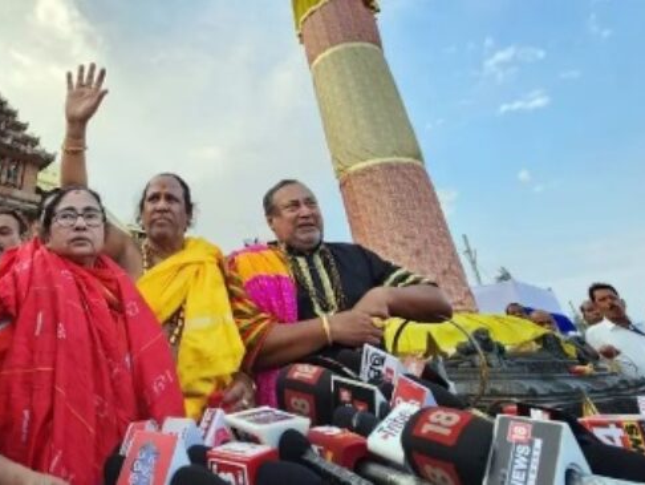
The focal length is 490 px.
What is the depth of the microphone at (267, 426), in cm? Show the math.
Opposite edges: (227, 414), (306, 436)
Physical size across the line of sight ~ 16.4 cm
Apparent size = sqrt((306 - 227)**2 + (436 - 414)**2) = 82 px
Distance = focal length * physical size / apparent size = 490 * 16.4 / 82 = 98.0 cm
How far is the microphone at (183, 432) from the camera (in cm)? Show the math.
Opposite edges: (166, 418), (204, 444)
Physical size across the line of sight ~ 9.1 cm
Apparent size = sqrt((204 - 166)**2 + (444 - 418)**2) = 46 px
Distance = focal length * physical size / apparent size = 490 * 9.1 / 46 = 96.9 cm
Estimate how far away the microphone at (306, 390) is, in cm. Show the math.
Opposite edges: (312, 364), (313, 424)
Physical size across the line of sight ~ 14.8 cm
Apparent size = sqrt((313 - 312)**2 + (424 - 364)**2) = 60 px
Distance = focal length * physical size / apparent size = 490 * 14.8 / 60 = 120.9 cm
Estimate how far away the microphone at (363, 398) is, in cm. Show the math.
Opposite edges: (332, 386), (389, 405)
Physical size across the line of sight ~ 13.4 cm
Apparent size = sqrt((389 - 332)**2 + (405 - 386)**2) = 60 px
Distance = focal length * physical size / apparent size = 490 * 13.4 / 60 = 109.4 cm
